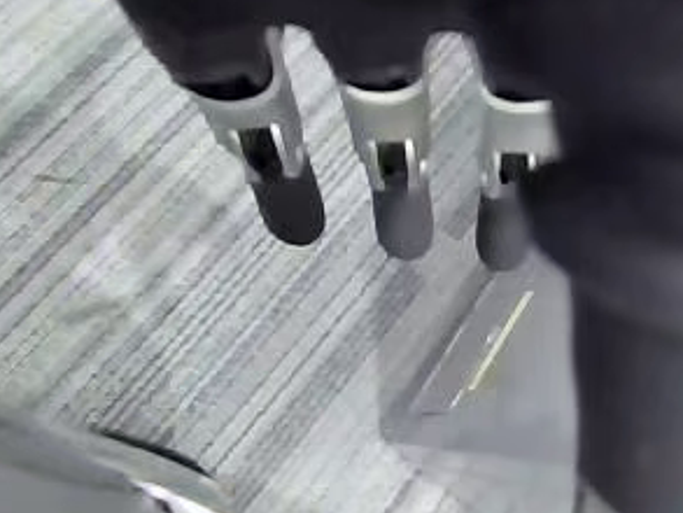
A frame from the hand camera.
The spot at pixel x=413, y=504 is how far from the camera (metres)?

About 0.629 metres

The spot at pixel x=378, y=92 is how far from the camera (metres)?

About 0.139 metres

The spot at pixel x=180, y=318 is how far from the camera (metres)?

About 0.626 metres

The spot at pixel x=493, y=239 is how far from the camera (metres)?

About 0.145 metres

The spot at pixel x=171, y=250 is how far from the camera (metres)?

About 0.636 metres

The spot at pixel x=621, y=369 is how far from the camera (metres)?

About 0.061 metres

